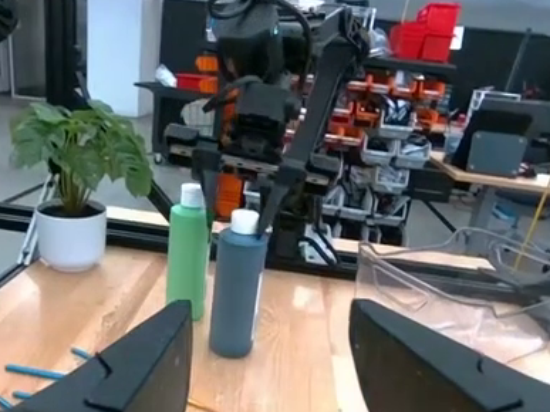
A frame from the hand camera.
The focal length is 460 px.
Q1. Which side of the green bottle at (189, 240) would you tap to send it away from the middle of the picture, right or left?
A1. right

Q2. To close the horizontal gap between the green bottle at (189, 240) and the gripper by moving only the gripper, should it be shifted left or right?
A2. left

